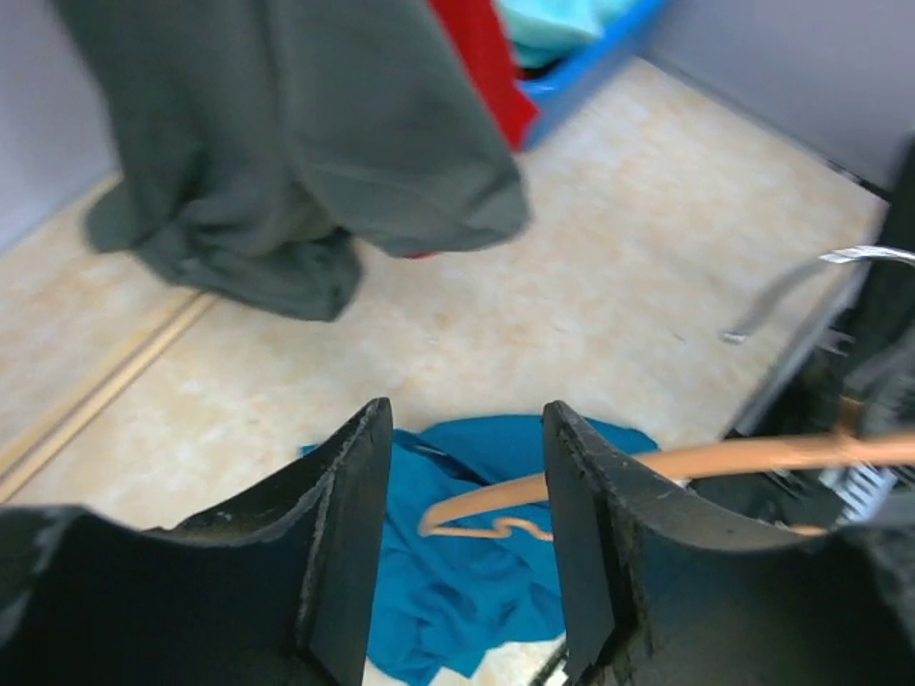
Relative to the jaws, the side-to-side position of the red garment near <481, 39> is 0.005 metres right.
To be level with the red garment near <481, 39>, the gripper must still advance 0.232 metres.
